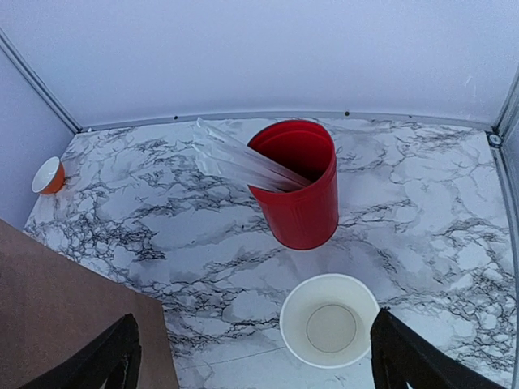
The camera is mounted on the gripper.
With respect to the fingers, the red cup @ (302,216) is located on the right.
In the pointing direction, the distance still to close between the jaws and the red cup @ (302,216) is 8 inches.
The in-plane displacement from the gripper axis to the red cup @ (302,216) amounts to 2 inches right and 3 inches down.
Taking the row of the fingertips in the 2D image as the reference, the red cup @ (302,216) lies above it.
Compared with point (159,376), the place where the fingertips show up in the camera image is higher.
